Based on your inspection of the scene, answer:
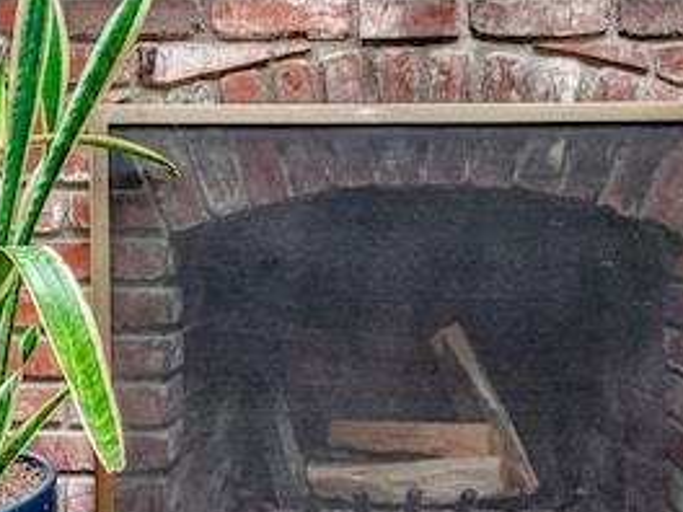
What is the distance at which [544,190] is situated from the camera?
43.6 inches

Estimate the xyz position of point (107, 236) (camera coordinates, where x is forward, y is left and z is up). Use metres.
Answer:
(1.13, 0.30, 0.03)

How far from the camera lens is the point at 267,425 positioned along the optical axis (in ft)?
3.80

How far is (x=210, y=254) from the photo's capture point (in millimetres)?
1143

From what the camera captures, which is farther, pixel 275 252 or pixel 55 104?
pixel 275 252

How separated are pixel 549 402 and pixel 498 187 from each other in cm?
28

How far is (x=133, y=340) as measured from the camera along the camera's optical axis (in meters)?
1.15

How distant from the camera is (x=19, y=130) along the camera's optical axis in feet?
2.75

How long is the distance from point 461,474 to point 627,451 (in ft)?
0.70

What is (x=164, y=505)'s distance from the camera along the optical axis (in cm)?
116

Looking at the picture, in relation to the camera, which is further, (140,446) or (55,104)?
(140,446)

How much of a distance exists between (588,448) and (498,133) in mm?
422

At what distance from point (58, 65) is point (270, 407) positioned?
1.63 feet

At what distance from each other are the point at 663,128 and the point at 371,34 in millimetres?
388

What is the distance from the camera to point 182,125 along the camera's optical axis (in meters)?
1.11

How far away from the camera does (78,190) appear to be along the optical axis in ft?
3.77

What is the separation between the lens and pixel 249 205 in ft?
3.70

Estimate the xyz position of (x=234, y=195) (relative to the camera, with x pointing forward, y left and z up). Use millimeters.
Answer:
(1127, 135, 78)

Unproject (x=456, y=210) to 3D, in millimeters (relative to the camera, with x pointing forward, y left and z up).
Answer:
(1122, -148, 58)

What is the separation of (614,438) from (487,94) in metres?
0.47

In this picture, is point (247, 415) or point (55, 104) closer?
point (55, 104)
